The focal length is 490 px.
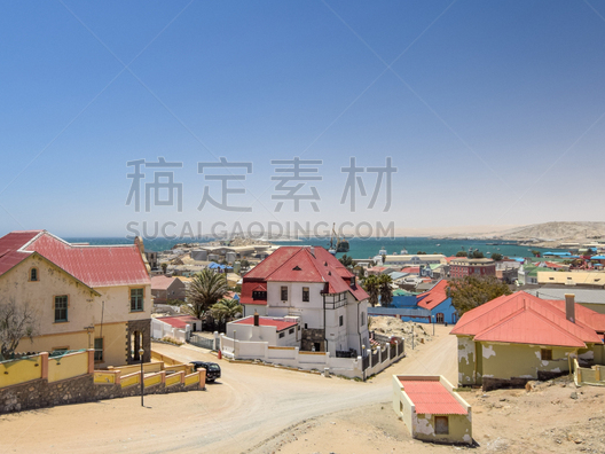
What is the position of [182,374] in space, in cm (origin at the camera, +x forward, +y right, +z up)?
(2732, -678, -826)

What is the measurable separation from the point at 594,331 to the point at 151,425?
1011 inches

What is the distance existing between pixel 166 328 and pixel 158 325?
1.47 metres

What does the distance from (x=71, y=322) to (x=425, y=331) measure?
4644 centimetres

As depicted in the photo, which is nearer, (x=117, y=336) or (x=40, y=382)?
(x=40, y=382)

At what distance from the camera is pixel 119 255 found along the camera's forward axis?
32.6 meters

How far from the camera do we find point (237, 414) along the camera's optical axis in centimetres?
2421

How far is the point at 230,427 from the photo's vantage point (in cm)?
2203

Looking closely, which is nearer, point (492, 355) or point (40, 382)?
point (40, 382)

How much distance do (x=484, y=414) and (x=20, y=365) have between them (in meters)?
21.8

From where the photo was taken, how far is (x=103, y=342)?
95.5ft

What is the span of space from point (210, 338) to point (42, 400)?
2243cm

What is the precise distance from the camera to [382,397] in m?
30.6

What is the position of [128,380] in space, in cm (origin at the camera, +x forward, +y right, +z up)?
(2402, -869, -762)

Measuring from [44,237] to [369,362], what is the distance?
25.5 m

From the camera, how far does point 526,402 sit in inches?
1039

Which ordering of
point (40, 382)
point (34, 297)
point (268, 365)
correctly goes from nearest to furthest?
1. point (40, 382)
2. point (34, 297)
3. point (268, 365)

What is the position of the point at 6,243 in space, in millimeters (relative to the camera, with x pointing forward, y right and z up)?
(29150, -18591, -1081)

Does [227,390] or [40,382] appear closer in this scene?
[40,382]

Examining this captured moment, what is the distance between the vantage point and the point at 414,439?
69.4 feet

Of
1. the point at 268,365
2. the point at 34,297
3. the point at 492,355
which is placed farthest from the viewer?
the point at 268,365

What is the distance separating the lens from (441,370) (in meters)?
42.1

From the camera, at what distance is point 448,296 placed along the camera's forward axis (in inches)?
2931
